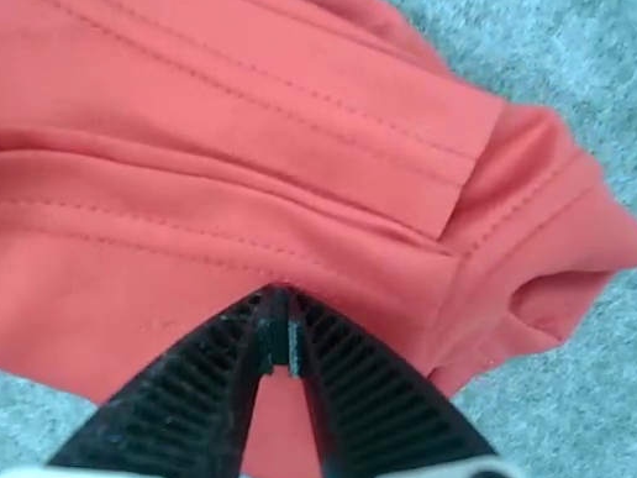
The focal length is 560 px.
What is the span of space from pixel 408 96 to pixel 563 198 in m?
0.046

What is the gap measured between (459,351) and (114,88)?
10.9cm

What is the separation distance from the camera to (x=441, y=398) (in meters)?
0.096

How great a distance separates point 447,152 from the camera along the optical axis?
136 millimetres

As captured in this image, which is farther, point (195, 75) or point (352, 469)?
point (195, 75)

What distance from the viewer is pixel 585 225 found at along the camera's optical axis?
0.458ft

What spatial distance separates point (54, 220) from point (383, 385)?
0.298ft

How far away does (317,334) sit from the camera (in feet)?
0.379

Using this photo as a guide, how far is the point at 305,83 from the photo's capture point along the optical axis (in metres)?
0.132

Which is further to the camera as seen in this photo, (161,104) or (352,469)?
(161,104)

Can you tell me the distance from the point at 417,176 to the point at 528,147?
2.8 centimetres

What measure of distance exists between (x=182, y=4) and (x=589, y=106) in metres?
0.104

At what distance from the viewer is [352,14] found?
131 millimetres

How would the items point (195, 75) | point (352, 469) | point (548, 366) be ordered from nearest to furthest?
point (352, 469) < point (195, 75) < point (548, 366)

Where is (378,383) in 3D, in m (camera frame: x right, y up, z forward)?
(0.011, -0.025, 0.099)

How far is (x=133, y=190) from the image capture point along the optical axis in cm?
13.5

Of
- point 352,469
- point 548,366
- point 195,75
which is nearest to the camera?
point 352,469

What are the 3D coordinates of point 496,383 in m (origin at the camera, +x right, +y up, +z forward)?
(0.052, -0.042, 0.165)

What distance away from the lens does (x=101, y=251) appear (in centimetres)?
14.1

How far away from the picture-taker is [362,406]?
9.4 centimetres

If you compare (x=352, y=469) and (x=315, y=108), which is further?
(x=315, y=108)

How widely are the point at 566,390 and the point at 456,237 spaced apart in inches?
2.58

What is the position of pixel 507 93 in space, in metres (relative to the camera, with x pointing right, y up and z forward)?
(0.048, 0.037, 0.140)
